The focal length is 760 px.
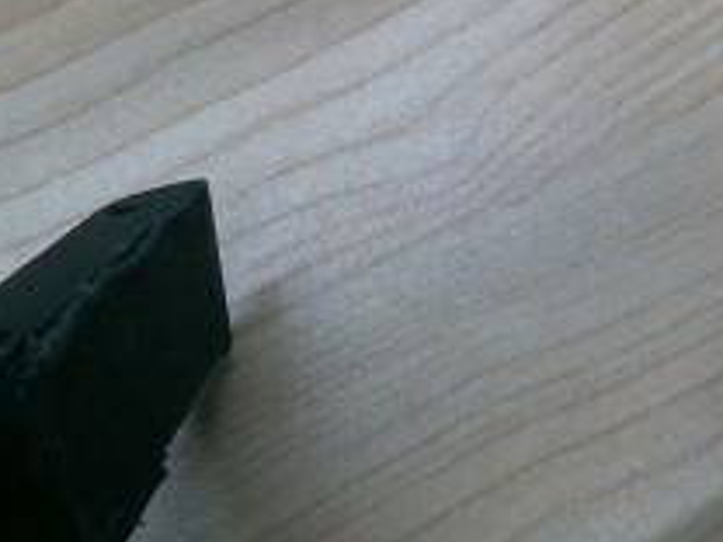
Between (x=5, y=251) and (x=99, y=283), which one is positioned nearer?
(x=99, y=283)

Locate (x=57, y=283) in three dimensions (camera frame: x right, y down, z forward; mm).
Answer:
(-27, 1, 75)

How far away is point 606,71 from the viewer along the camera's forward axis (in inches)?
4.45

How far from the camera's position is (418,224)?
10.9 cm

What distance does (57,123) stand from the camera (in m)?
0.123

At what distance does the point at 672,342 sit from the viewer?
0.097 meters

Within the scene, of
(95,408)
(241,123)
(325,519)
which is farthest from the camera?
(241,123)

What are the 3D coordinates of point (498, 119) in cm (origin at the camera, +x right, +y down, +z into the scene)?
(2.1, -2.3, 11.3)

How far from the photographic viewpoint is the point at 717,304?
0.098 m

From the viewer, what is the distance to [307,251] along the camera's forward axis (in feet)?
0.360

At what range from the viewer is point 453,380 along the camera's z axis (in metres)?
0.100

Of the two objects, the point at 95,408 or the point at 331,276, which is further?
the point at 331,276

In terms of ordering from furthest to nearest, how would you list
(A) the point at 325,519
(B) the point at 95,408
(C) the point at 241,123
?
1. (C) the point at 241,123
2. (A) the point at 325,519
3. (B) the point at 95,408

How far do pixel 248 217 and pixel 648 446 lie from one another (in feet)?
0.209

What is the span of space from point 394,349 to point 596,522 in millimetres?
34

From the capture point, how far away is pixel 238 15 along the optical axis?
0.126 m

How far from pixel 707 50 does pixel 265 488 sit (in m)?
0.092

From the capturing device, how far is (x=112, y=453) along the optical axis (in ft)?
0.248

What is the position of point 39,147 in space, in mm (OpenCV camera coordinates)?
(-47, -19, 122)

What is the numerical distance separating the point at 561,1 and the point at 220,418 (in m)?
0.082

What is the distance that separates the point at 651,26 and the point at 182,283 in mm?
82

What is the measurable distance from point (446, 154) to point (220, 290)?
0.038 m
